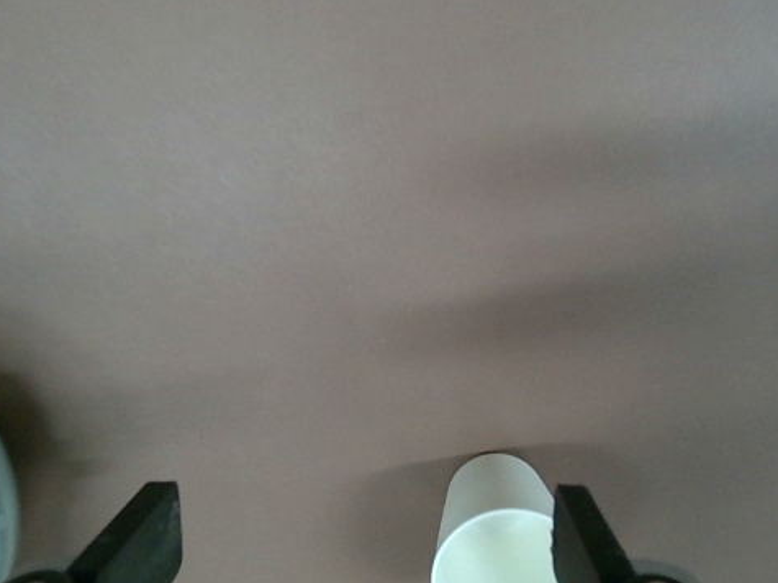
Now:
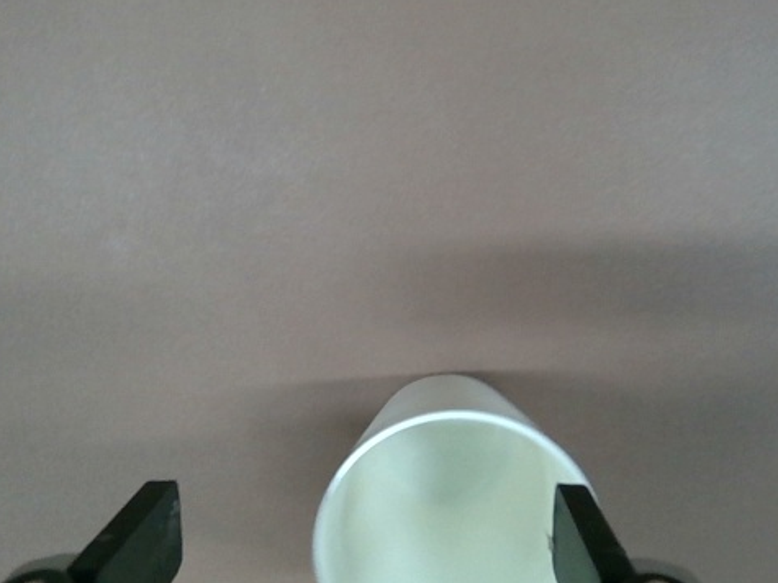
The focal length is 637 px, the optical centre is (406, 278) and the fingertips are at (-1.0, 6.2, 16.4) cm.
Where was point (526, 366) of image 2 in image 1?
[554, 436]
